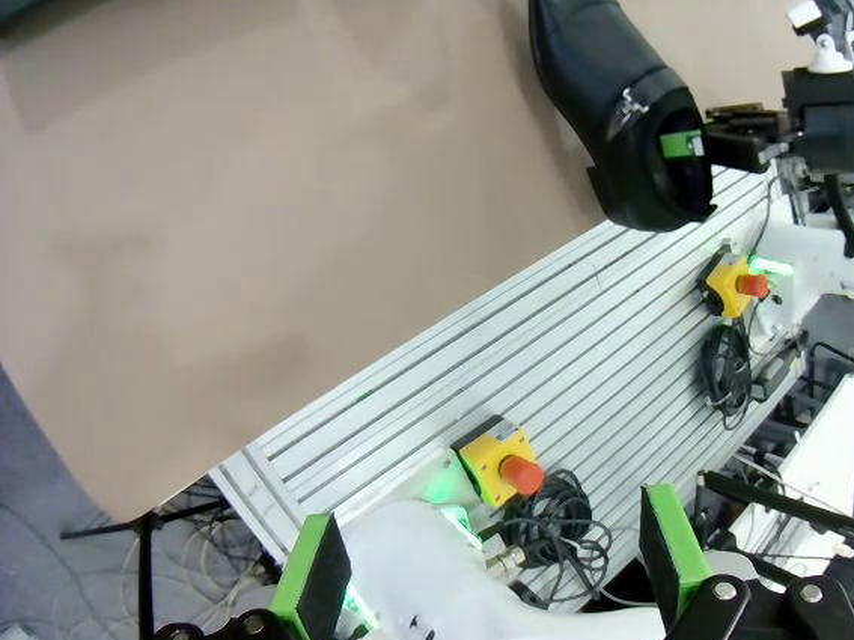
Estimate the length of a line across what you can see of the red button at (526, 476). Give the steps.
True size ~ 5.1 cm
Edges: (504, 458), (539, 487)
Size in pixels = sqrt((539 - 504)**2 + (487 - 458)**2) = 45 px
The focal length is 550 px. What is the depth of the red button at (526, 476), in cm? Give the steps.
Depth = focal length * true size / size in pixels = 550 * 5.1 / 45 = 62.3 cm
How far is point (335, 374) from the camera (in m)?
0.410
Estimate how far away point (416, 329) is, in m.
0.441
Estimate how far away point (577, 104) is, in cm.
42.6
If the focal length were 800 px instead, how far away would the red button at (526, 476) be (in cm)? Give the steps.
Depth = focal length * true size / size in pixels = 800 * 5.1 / 45 = 90.7 cm
